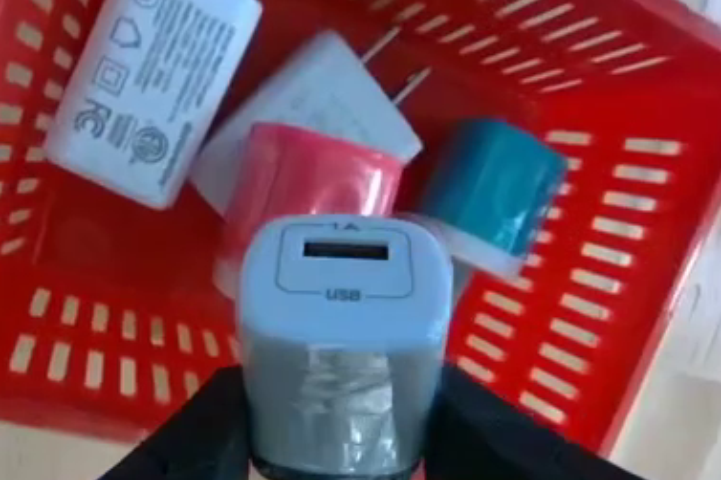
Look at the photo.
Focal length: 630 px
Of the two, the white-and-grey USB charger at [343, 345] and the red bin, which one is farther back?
the red bin

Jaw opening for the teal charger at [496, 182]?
30 mm

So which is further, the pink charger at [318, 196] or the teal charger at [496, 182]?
the teal charger

